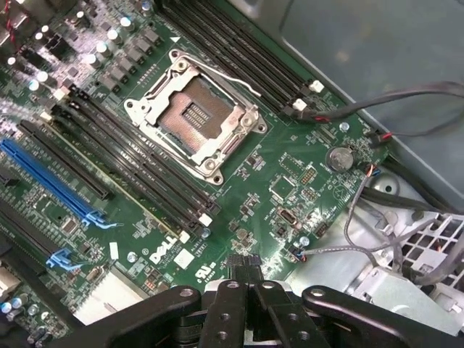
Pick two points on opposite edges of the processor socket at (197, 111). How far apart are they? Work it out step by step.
Real size ≈ 8.4 cm
Endpoints: (159, 79), (238, 145)
Apparent size = √((238 - 159)² + (145 - 79)²) = 103 px
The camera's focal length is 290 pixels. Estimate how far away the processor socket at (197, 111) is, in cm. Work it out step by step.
Distance from the camera = focal length · real size / apparent size = 290 · 8.4 / 103 = 23.7 cm
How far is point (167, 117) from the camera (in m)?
0.233
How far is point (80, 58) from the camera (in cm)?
23.5
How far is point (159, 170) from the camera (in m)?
0.233
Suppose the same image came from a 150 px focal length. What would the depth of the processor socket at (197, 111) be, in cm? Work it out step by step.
Distance from the camera = focal length · real size / apparent size = 150 · 8.4 / 103 = 12.2 cm
